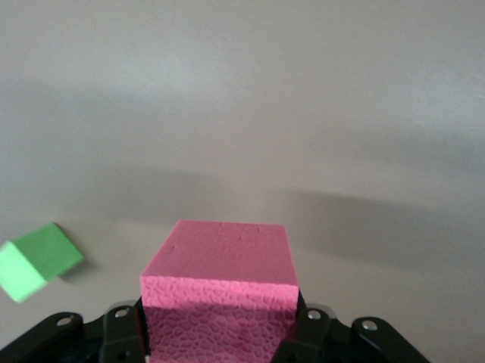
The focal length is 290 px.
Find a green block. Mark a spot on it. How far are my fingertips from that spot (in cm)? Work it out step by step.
Where the fingertips would meet: at (226, 295), depth ~ 16.4 cm
Green block: at (41, 255), depth ~ 34.1 cm
Forward = object depth - fingertip depth = 34.1 - 16.4 = 17.7 cm
Right of the fingertips ~ -22.9 cm
Down from the fingertips ~ 2.1 cm
Total distance = sqrt(forward**2 + right**2 + down**2) = sqrt(17.7**2 + (-22.9)**2 + 2.1**2) = 29.0 cm
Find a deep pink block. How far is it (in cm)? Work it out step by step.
Pixel: (220, 283)
Opposite edges: (142, 291), (298, 291)
Size in the image = 298 - 142 = 156 px
Actual size ~ 6.1 cm
Depth = focal length * actual size / size in the image = 290 * 6.1 / 156 = 11.3 cm
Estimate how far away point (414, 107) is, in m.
0.270
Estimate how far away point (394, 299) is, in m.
0.322
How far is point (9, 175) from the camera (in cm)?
37.0
